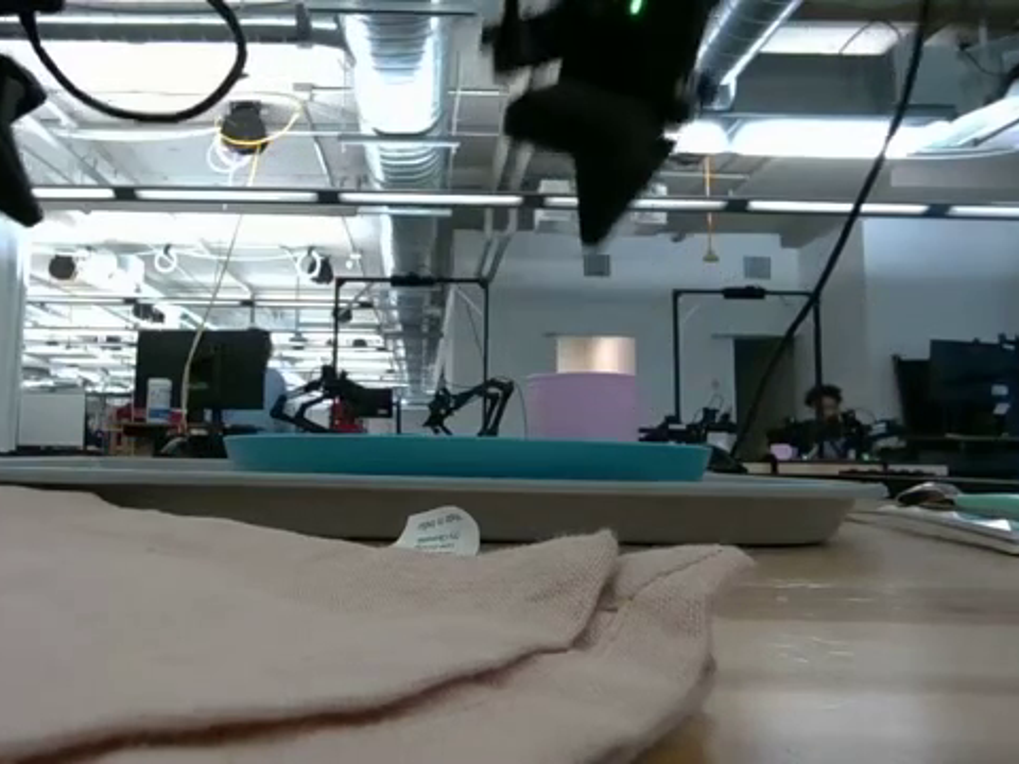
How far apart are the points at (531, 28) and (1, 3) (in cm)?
26.7
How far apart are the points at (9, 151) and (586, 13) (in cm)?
29.9
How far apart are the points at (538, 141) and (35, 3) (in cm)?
26.7
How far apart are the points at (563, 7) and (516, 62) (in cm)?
3.6
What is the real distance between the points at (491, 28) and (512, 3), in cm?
1.6
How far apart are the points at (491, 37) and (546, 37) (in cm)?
2.9
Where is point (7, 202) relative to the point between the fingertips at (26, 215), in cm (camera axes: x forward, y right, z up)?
-0.9, -0.4, 0.4
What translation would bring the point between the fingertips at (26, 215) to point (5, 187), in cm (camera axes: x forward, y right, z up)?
-1.2, -0.4, 1.1
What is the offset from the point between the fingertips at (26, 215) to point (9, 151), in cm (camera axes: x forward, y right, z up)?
-0.2, -0.8, 3.2
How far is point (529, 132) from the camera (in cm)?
32.2
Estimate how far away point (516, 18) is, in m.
0.352
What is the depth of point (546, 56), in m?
0.370
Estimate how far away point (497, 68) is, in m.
0.389
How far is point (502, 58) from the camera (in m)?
0.384
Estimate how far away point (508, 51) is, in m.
0.362
